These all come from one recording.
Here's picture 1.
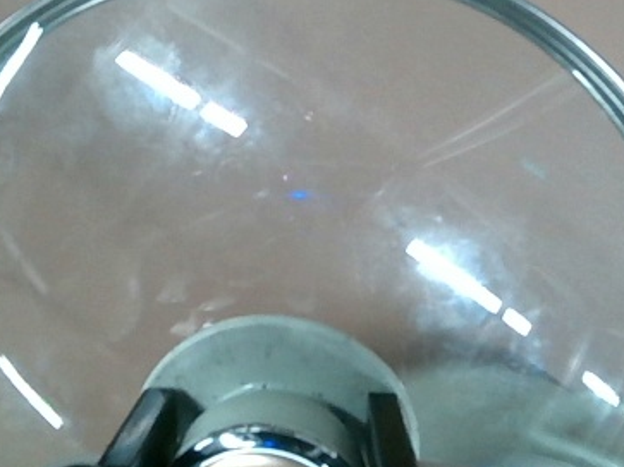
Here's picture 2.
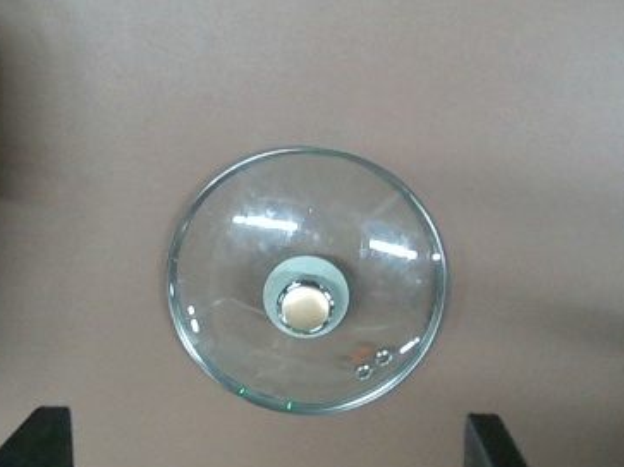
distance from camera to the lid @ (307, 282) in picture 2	0.531 m.
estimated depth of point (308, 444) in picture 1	0.140 m.
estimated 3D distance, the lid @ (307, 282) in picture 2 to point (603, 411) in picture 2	0.303 m.
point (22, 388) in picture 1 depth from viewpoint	0.231 m.
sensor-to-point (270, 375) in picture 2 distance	0.601 m.
